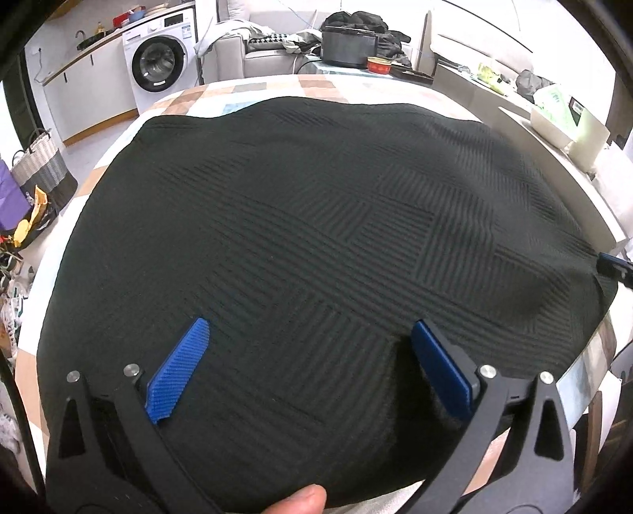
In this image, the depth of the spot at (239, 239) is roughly 152 millimetres.
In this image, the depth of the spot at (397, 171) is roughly 216 millimetres.
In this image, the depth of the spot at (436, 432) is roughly 78 millimetres.
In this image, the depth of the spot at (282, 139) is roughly 249 millimetres.
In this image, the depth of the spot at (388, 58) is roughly 1238 millimetres.
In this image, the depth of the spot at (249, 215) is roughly 166 millimetres.
